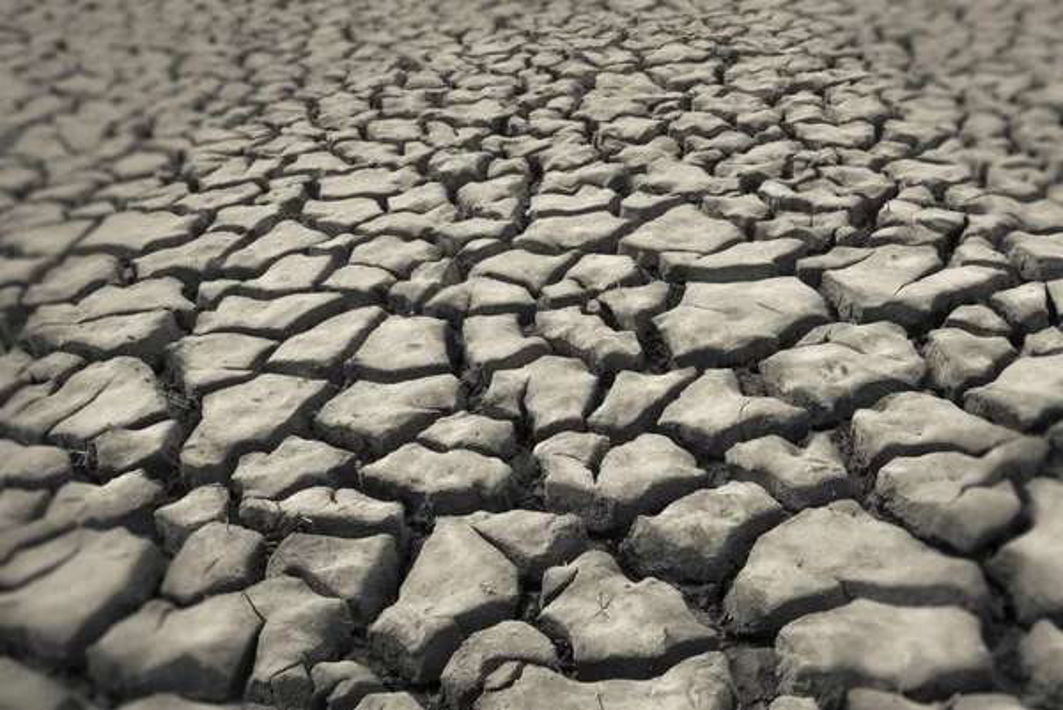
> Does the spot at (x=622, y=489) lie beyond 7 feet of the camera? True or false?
False.
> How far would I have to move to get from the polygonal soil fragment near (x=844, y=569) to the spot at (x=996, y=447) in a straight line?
0.7 feet.
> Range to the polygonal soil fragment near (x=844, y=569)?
3.9 feet.
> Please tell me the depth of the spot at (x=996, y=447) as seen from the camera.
4.2 feet.
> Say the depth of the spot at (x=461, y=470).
4.5 feet.
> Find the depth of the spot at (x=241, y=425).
4.8 feet.
